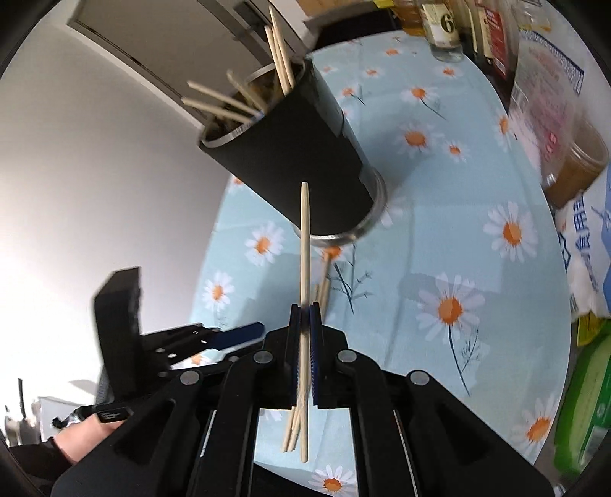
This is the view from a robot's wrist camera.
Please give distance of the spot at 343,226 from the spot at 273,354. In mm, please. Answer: 168 mm.
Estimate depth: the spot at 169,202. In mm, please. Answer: 1286 mm.
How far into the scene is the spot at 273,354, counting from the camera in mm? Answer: 82 mm.
